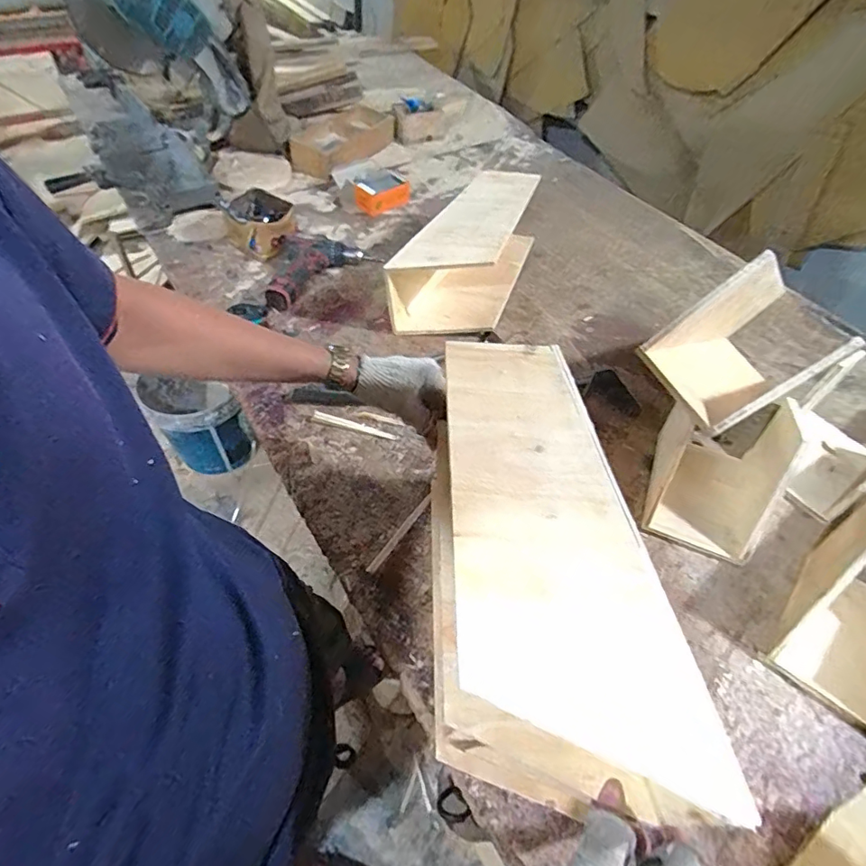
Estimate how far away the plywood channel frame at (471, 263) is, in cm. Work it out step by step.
Opposite edges: (482, 171), (482, 334)
True size ≈ 31.3 cm
Size in pixels = 334 - 171 = 163 px
Focal length ≈ 510 px
Distance = focal length * true size / size in pixels = 510 * 31.3 / 163 = 97.9 cm
